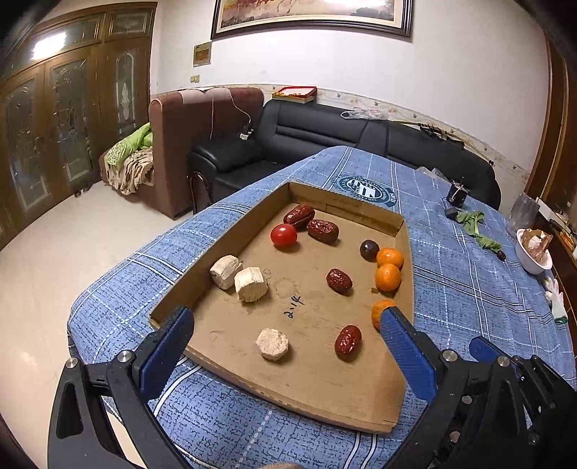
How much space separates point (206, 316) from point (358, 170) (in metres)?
0.54

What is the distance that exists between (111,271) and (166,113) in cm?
126.8

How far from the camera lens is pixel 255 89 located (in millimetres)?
1588

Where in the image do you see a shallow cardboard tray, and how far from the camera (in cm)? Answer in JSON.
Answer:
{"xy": [364, 209], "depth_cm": 33.9}

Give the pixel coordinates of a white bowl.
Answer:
(534,252)

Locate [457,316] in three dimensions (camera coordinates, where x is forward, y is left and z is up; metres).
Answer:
(0.220, -0.226, -0.099)

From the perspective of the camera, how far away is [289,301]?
0.22m

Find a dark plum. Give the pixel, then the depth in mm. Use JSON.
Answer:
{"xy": [369, 250], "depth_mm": 279}

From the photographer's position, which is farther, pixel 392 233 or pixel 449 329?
pixel 392 233

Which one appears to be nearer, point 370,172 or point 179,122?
point 370,172

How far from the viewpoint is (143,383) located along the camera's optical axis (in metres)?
0.05

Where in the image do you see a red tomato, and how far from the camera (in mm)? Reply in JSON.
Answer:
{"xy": [284, 234], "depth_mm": 268}

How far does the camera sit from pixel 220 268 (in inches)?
8.36

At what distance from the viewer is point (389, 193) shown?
479mm

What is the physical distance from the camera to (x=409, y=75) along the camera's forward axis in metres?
1.06

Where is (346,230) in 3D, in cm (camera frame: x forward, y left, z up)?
(33.4, -9.1, 1.9)

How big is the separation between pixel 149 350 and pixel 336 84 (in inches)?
73.29

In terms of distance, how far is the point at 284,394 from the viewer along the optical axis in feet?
0.48

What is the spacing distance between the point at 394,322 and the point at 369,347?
116 millimetres

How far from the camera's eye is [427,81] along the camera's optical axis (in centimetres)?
100.9

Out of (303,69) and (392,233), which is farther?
(303,69)
